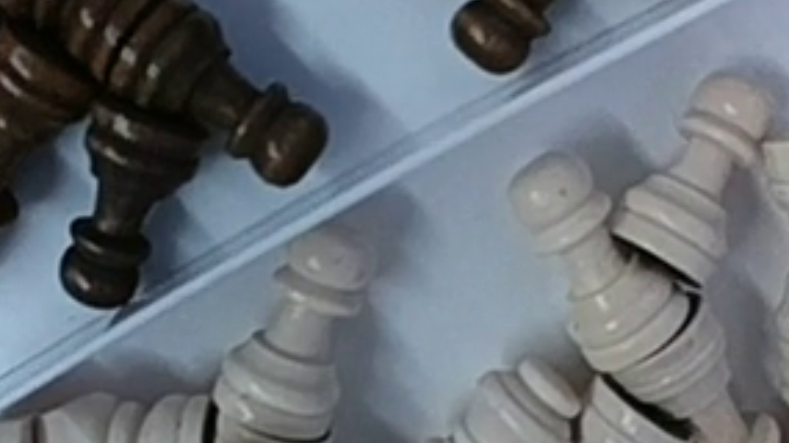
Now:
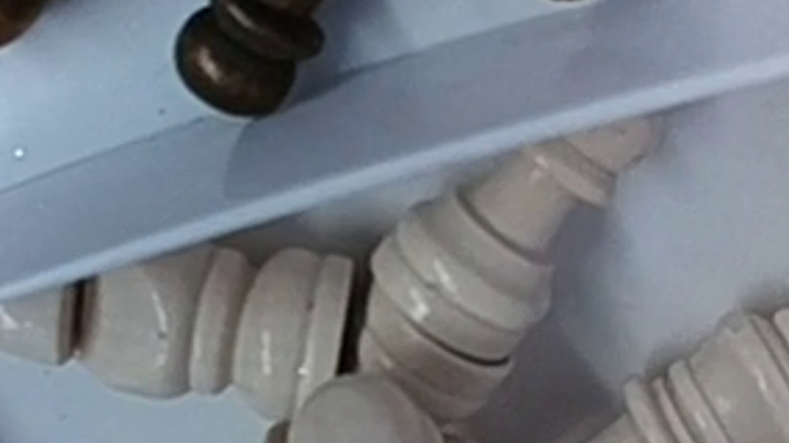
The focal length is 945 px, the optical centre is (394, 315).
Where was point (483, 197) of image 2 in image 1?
[271, 332]
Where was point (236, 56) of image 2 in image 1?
[95, 271]
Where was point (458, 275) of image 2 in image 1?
[262, 385]
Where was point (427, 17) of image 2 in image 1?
[221, 218]
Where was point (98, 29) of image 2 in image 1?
[20, 271]
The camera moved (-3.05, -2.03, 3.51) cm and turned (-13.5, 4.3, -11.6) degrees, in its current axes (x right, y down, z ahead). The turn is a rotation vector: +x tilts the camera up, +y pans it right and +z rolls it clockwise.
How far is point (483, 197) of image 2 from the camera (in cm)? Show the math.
In image 1: (271, 332)
Lens distortion: small
Without the rotation = (271, 332) rotated by (13.5, -4.3, 11.6) degrees = (216, 72)
Parallax in x = 216 − 483 = -267 px
Pixels from centre = 216 − 394 = -178 px
Depth = (focal length × move right − pixels from centre × move ahead) / parallax = (945 × (-3.05) − (-178) × 3.51) / (-267) = (-2882.25 − (-624.78)) / (-267) = -2257.47 / (-267) = 8.5 cm
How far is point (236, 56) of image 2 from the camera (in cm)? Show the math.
In image 1: (95, 271)
Lens distortion: too large to triangulate
Depth by eye ≈ 7.8 cm
